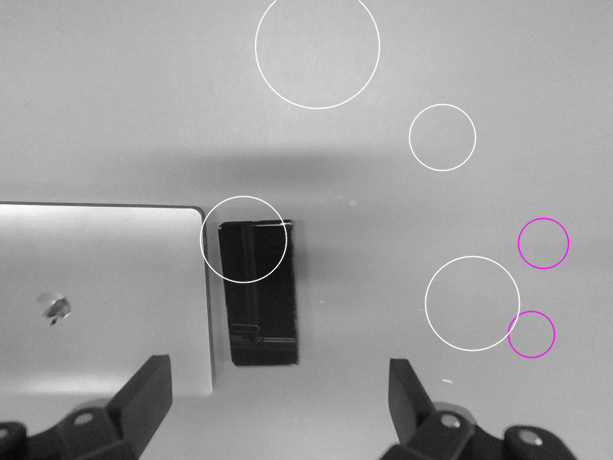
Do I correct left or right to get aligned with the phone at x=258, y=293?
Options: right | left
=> left
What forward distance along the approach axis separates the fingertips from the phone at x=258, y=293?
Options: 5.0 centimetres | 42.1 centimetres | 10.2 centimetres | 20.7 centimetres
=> 20.7 centimetres
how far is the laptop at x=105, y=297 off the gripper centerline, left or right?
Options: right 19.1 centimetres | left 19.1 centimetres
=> left 19.1 centimetres
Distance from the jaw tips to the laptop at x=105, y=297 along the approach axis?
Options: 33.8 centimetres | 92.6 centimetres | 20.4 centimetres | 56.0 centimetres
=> 20.4 centimetres
